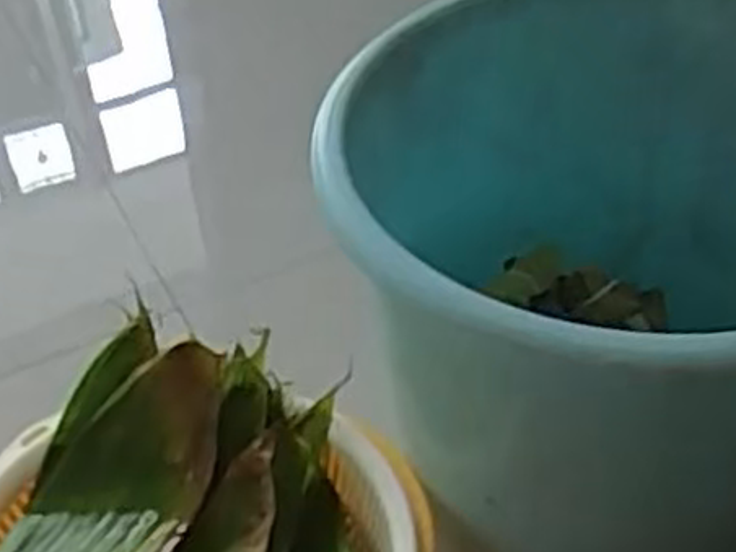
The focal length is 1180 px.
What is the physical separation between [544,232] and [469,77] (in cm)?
14.4

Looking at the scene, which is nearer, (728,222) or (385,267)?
(385,267)

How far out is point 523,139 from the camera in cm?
76.1

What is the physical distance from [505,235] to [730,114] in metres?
0.175

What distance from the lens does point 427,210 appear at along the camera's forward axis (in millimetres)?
782

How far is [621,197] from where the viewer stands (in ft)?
2.610

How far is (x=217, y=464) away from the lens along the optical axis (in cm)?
76.5

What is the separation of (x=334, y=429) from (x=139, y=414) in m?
0.128

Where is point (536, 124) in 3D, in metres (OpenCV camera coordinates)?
(0.109, -0.098, 0.755)

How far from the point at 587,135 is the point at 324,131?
0.657 feet

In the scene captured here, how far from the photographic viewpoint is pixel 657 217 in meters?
0.803

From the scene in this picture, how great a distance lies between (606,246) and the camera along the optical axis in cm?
83.0

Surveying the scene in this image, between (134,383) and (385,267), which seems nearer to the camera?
(385,267)

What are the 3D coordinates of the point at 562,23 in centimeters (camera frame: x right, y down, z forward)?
(12.1, -15.6, 72.2)

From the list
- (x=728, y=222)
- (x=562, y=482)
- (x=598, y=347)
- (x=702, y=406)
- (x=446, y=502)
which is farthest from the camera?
(x=728, y=222)

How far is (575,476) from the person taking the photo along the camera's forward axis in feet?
2.068

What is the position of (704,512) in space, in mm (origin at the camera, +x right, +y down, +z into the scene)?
(182, 128, 633)

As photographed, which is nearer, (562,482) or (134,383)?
(562,482)

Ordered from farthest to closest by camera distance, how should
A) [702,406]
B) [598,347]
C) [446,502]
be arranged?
[446,502] > [702,406] > [598,347]

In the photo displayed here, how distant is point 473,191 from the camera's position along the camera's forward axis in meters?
0.784

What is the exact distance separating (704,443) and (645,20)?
0.891ft

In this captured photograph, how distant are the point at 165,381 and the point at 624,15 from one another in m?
0.373

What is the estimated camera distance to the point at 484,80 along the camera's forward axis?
0.735 metres
